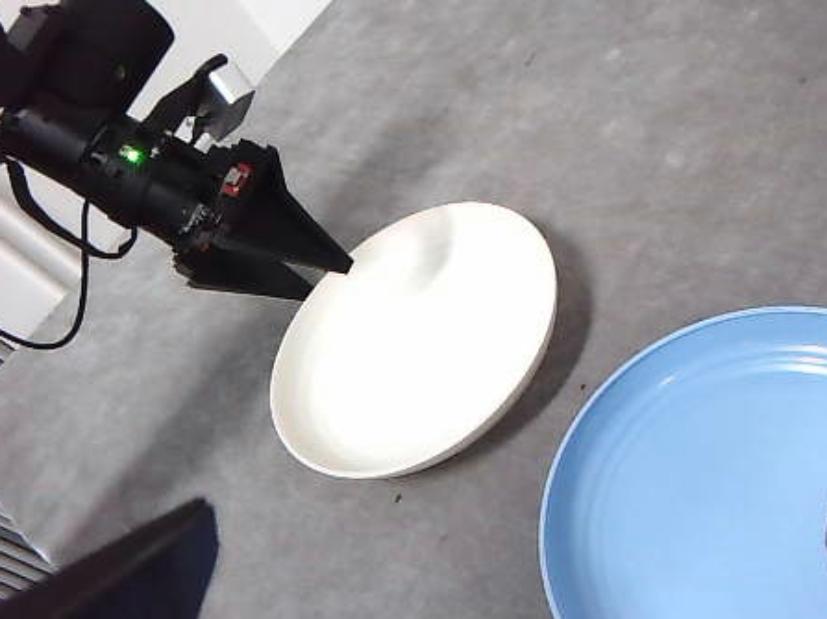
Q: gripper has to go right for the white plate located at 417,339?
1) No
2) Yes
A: 1)
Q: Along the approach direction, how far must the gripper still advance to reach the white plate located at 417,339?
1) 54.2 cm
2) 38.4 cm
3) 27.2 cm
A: 2)
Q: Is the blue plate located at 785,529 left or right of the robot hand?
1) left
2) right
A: 2)
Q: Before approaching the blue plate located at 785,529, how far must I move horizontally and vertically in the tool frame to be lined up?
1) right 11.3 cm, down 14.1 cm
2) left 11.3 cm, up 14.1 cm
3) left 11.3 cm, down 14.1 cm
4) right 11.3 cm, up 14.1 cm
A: 1)
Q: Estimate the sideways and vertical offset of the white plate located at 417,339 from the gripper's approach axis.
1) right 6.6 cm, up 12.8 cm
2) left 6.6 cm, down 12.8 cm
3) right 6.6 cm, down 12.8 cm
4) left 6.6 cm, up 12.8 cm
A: 2)
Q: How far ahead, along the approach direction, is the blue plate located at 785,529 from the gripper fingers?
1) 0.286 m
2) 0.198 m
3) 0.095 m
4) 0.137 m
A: 2)
